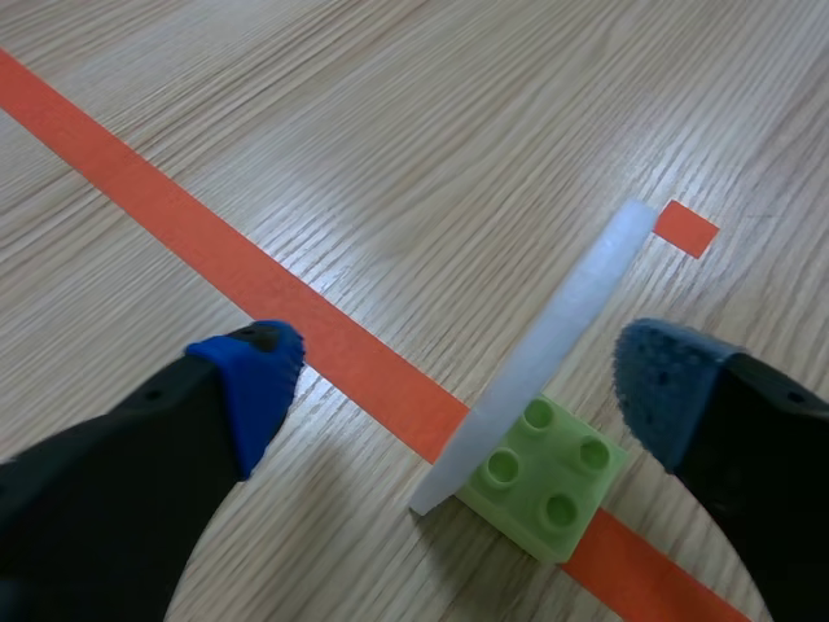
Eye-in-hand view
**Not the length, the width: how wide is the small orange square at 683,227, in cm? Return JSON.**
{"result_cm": 2}

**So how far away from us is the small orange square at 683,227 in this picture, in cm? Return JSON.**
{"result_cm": 18}

